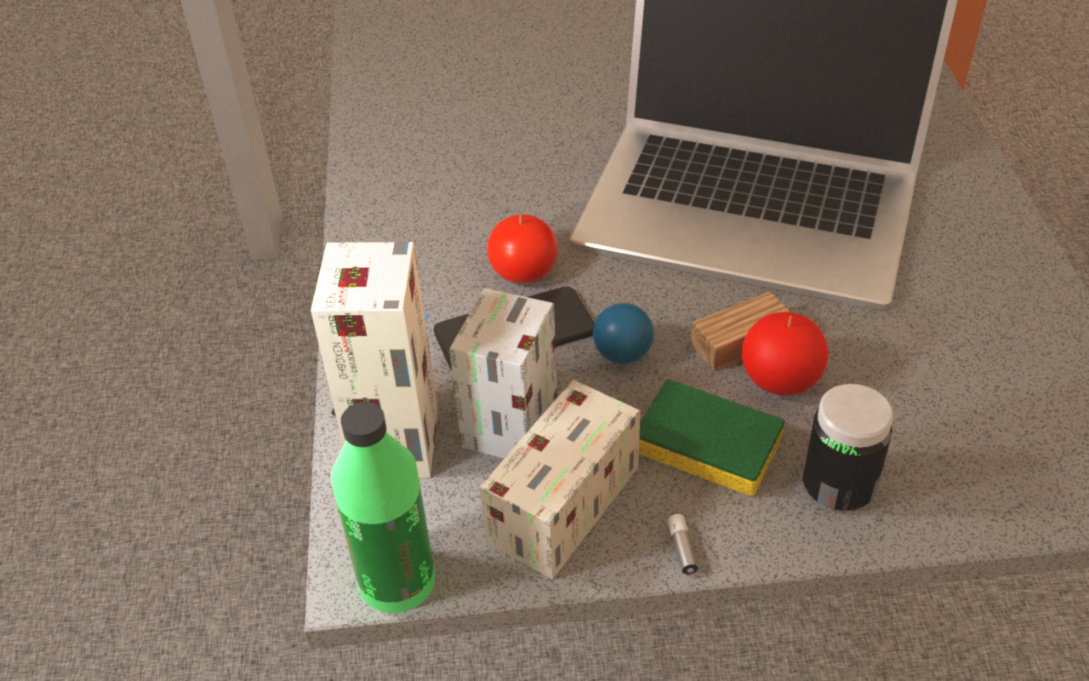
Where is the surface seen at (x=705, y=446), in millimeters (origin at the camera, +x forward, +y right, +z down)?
(1005, 137, 90)

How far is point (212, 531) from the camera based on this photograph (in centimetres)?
202.9

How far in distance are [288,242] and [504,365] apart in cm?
171.3

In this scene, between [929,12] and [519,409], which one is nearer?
[519,409]

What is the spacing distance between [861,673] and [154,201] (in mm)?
1819

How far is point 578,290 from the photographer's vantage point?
1.185 meters

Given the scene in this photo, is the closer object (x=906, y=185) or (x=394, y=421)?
(x=394, y=421)

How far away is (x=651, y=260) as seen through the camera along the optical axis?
120.3cm

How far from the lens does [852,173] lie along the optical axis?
1284 mm

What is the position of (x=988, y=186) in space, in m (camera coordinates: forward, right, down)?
(1.281, 0.480, -0.166)

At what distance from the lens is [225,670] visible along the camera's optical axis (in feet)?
6.043

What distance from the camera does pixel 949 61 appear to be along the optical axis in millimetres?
2666

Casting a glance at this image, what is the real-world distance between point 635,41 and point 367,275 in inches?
21.42

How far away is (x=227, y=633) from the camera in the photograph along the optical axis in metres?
1.888

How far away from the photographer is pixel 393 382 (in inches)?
36.93

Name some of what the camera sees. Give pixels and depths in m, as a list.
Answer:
- laptop (772,142): 1.319 m

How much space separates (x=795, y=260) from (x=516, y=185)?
1.049 feet

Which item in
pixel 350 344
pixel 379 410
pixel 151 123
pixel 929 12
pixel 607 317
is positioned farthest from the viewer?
pixel 151 123
